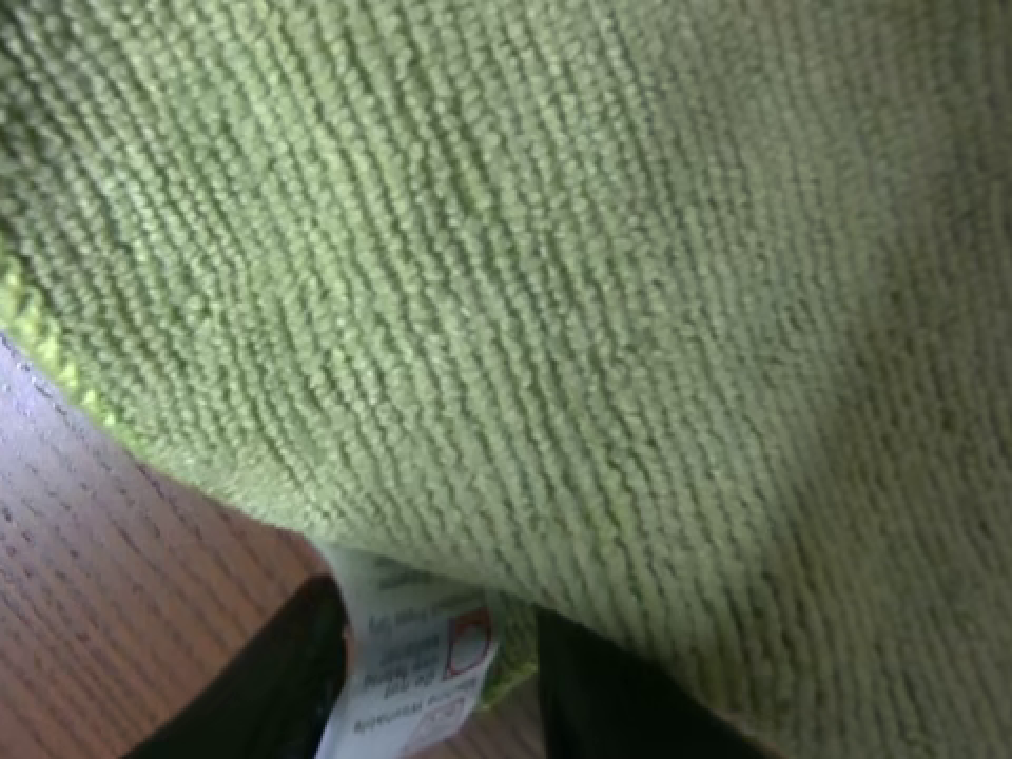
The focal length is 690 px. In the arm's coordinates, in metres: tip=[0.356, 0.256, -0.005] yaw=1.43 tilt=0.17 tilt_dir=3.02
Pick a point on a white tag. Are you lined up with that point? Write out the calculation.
White tag: at (422, 618)
Spot straight below the gripper: (430, 627)
Gap right in the picture ≈ -0.001 m
Gap up in the picture ≈ 0.008 m
Picture right, in the arm's axes = (cos(yaw), sin(yaw)) = (cos(1.43), sin(1.43)) = (0.140, 0.990)
Picture up, in the arm's axes = (-sin(yaw), cos(yaw)) = (-0.990, 0.140)
Move = gap right · picture right + gap up · picture up = -0.001 · (0.140, 0.990) + 0.008 · (-0.990, 0.140) = (-0.008, 0.000) m
Goal = tip + move = (0.356, 0.256) + (-0.008, 0.000) = (0.348, 0.256) m
Distance to move = √((-0.008)² + 0.000²) = 0.008 m
Lined up (within 0.02 m)? 0.008 < 0.02, so yes
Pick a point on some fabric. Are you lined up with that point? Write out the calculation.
Fabric: at (587, 294)
Spot straight below the gripper: (430, 627)
Gap right in the picture ≈ 0.015 m
Gap up in the picture ≈ 0.049 m
Picture right, in the arm's axes = (cos(yaw), sin(yaw)) = (cos(1.43), sin(1.43)) = (0.140, 0.990)
Picture up, in the arm's axes = (-sin(yaw), cos(yaw)) = (-0.990, 0.140)
Move = gap right · picture right + gap up · picture up = 0.015 · (0.140, 0.990) + 0.049 · (-0.990, 0.140) = (-0.046, 0.022) m
Goal = tip + move = (0.356, 0.256) + (-0.046, 0.022) = (0.310, 0.278) m
Distance to move = √((-0.046)² + 0.022²) = 0.051 m
Lined up (within 0.02 m)? 0.051 ≥ 0.02, so no
